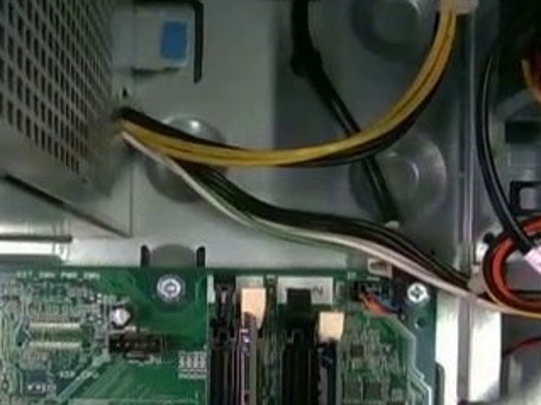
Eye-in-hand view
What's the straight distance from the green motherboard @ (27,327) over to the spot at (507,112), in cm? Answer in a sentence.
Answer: A straight line from the green motherboard @ (27,327) to the spot at (507,112) would be 15.5 cm long.
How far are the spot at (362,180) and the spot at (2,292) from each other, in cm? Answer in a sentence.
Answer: The segment joining the spot at (362,180) and the spot at (2,292) has a length of 11.4 cm.
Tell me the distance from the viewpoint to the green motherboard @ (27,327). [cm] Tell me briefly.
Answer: The green motherboard @ (27,327) is at a depth of 19.1 cm.
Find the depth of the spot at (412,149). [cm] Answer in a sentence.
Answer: The spot at (412,149) has a depth from the camera of 21.6 cm.
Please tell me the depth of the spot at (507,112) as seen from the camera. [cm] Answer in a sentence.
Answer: Seen from the camera, the spot at (507,112) lies at a depth of 20.7 cm.
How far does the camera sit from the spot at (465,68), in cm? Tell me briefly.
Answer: The spot at (465,68) is at a depth of 21.8 cm.
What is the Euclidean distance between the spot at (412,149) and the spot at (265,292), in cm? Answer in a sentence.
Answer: In the real scene, the spot at (412,149) and the spot at (265,292) are separated by 6.7 cm, point to point.
